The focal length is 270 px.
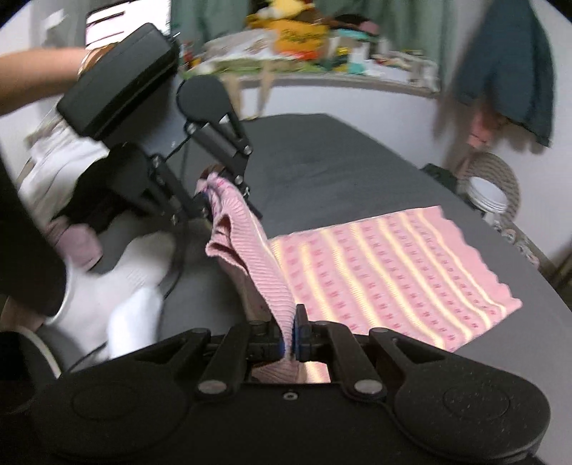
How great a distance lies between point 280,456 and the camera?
3.8 centimetres

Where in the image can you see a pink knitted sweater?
(386, 272)

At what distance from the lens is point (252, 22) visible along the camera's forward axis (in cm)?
86.9

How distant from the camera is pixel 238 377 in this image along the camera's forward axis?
0.199 feet

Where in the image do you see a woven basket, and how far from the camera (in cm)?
(507, 173), 111.2 cm

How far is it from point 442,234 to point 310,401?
419 millimetres

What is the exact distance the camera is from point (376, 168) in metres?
0.582

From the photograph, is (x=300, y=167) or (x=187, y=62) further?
(x=187, y=62)

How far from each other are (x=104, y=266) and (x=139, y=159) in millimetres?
265

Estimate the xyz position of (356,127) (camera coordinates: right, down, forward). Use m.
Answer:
(0.266, -0.491, 0.977)

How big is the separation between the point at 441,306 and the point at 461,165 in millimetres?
1411

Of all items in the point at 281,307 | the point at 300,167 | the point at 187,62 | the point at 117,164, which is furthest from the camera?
the point at 187,62

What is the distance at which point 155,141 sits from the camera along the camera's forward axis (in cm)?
16.1

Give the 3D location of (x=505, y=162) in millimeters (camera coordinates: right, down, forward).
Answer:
(1237, -493, 1106)

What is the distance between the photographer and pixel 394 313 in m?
0.281

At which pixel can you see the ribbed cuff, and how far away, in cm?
(257,261), 12.8 cm

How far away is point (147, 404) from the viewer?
45mm

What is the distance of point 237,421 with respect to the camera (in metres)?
0.045

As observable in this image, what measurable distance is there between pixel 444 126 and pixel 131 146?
1.563m

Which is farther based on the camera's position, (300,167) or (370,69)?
(370,69)
